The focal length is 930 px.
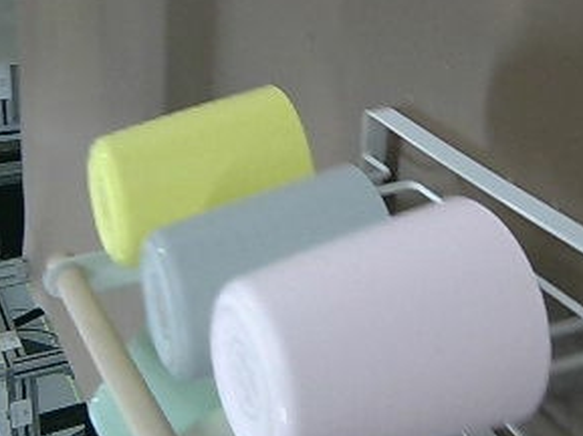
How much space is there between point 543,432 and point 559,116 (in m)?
0.144

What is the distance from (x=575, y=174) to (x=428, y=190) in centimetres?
10.4

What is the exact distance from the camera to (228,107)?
414mm

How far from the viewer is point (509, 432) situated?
44.0 centimetres

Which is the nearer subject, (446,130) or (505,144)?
(505,144)

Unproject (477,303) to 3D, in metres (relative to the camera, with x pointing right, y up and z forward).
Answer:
(0.053, -0.024, 0.266)

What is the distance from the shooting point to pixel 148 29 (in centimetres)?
85.8

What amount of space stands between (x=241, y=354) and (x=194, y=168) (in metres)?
0.135

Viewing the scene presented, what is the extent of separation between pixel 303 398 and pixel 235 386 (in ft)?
0.121

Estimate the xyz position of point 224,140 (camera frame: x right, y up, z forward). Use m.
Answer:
(-0.028, 0.033, 0.399)

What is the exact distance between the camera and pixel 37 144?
1.465 metres

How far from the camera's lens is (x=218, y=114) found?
1.343ft

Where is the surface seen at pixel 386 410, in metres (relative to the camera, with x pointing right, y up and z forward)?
(0.026, -0.053, 0.263)

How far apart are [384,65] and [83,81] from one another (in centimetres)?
70.9

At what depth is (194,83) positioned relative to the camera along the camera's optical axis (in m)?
0.763

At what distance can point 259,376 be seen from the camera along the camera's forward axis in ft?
0.865

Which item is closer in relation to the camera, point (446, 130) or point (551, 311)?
point (551, 311)

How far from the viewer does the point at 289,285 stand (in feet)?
0.867

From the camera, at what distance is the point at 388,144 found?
497 millimetres

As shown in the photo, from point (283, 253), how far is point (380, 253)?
0.061 meters
